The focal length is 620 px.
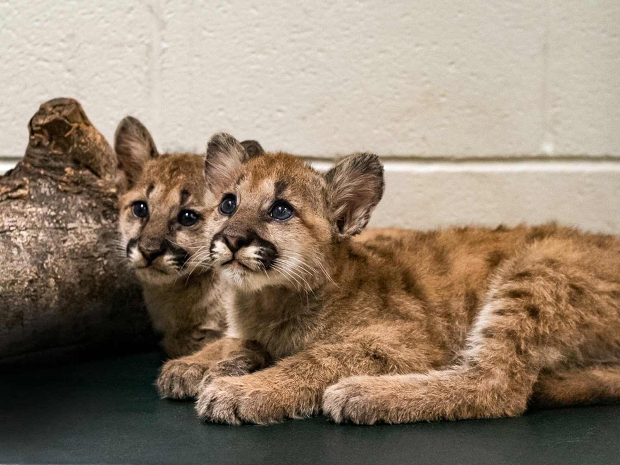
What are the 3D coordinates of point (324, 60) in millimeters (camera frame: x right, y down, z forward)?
(93, -1079, 3922)

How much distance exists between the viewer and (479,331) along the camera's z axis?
2.38 metres

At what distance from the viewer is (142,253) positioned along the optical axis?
277 centimetres

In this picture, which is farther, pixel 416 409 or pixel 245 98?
pixel 245 98

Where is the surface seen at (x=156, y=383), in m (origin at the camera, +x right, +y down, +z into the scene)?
(-0.65, 0.64, 2.65)

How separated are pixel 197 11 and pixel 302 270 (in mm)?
2322

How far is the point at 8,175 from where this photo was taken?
3055mm

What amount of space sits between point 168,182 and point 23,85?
6.15 ft

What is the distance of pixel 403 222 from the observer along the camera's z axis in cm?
407

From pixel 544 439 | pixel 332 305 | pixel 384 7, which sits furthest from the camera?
pixel 384 7

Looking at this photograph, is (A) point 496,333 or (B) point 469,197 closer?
(A) point 496,333

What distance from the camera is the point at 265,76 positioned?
398 cm

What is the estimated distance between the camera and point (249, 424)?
2146mm

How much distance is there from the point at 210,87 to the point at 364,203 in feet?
6.33

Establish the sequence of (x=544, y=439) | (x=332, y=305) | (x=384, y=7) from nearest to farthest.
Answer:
(x=544, y=439) < (x=332, y=305) < (x=384, y=7)

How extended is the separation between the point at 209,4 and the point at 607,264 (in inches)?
111

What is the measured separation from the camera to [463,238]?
2836mm

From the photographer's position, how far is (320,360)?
230cm

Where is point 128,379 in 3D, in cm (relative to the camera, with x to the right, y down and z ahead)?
(-84, 68, 287)

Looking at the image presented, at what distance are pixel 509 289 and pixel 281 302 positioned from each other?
89 centimetres

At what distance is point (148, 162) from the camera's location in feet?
10.4

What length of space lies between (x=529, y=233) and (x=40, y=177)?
7.68 feet
